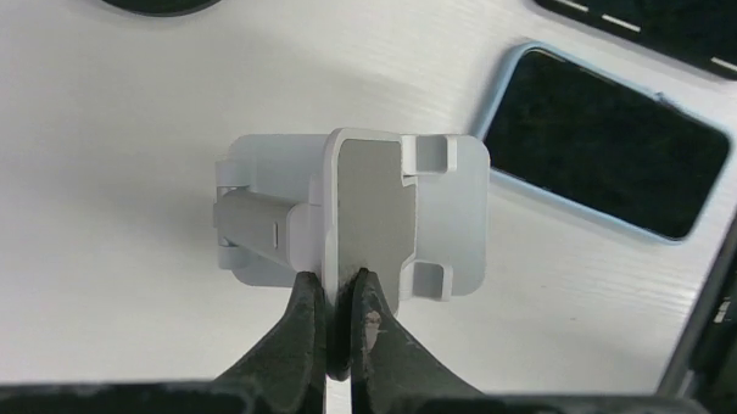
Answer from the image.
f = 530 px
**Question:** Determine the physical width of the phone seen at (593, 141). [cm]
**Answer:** 7.2 centimetres

